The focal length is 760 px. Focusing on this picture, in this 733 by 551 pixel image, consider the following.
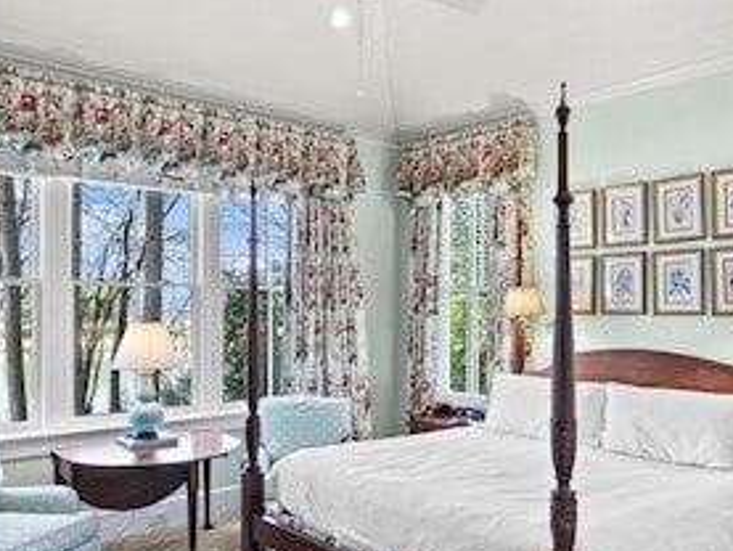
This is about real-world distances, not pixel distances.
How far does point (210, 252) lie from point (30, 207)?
116 centimetres

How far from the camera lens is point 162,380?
540 centimetres

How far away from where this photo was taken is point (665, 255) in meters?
4.51

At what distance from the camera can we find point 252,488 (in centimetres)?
379

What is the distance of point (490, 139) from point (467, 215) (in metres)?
0.68

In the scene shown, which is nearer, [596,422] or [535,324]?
[596,422]

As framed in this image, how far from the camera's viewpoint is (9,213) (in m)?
4.85

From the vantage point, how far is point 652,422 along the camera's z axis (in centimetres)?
374

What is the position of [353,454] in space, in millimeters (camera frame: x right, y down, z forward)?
(-51, 875, 3703)

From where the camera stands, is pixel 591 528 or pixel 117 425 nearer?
pixel 591 528

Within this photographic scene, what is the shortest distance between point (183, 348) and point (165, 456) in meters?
1.29

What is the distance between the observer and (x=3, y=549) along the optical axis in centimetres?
338

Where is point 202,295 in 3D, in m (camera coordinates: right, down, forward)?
(-1.13, 0.15, 5.53)

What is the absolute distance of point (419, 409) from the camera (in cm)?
601

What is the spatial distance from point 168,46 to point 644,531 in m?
3.80

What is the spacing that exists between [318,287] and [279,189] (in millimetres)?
780

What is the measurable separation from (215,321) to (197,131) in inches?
52.2

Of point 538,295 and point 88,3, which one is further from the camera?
point 538,295

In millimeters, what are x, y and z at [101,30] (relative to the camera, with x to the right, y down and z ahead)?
(-1456, -1361, 4506)

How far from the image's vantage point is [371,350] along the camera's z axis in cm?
624

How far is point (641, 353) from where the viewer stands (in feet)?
14.8

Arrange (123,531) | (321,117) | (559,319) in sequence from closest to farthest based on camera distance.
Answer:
(559,319)
(123,531)
(321,117)

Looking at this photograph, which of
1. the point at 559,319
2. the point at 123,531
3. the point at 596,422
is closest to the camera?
the point at 559,319
